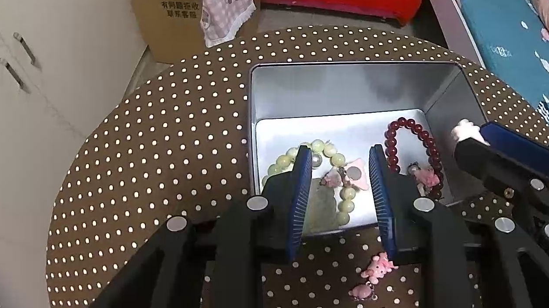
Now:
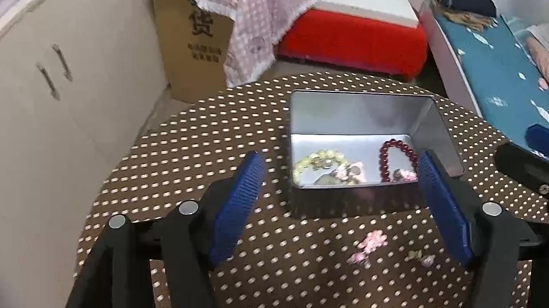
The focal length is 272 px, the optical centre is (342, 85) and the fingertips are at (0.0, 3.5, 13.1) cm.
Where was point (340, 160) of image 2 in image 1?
[332, 156]
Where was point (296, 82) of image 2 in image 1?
[270, 42]
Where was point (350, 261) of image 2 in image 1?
[352, 295]
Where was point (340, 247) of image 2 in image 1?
[338, 278]
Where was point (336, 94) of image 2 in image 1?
[316, 66]
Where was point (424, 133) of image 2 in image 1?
[444, 109]
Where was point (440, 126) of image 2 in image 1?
[470, 100]
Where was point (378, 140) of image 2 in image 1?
[382, 121]
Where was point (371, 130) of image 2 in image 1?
[372, 107]
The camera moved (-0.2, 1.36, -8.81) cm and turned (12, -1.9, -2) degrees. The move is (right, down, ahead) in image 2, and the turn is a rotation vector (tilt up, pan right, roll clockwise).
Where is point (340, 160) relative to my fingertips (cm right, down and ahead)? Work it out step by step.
Same point in image 1: (332, 156)
Lens distortion: small
Without the rotation = (332, 156) rotated by (-12, 1.9, 2) degrees = (337, 221)
Disparity in y = 221 - 160 = 61 px
Pixels from centre = 221 - 85 = 136 px
Depth = (focal length × move down - pixels from centre × move ahead) / disparity = (272 × 1.36 - 136 × (-8.81)) / 61 = (369.92 - (-1198.16)) / 61 = 1568.08 / 61 = 25.7 cm
Right of the camera ≈ -0.1 cm
Down from the camera ≈ 7.3 cm
Offset = (right, down, depth) - fingertips = (-0.1, 7.3, 25.7) - (0.0, 3.5, 13.1) = (-0.1, 3.8, 12.6) cm
Between the fingers? no
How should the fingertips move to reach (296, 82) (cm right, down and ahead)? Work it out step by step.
Same point in image 1: (270, 42)
Lens distortion: too large to triangulate
Estimated depth ≈ 34.3 cm
Right of the camera = (x - centre x) × depth / focal length = (296 - 342) × 34.3 / 272 = -5.8 cm
Down from the camera = (y - centre y) × depth / focal length = (82 - 85) × 34.3 / 272 = -0.4 cm
Offset = (right, down, depth) - fingertips = (-5.8, -0.4, 34.3) - (0.0, 3.5, 13.1) = (-5.8, -3.9, 21.2) cm
Between the fingers? no
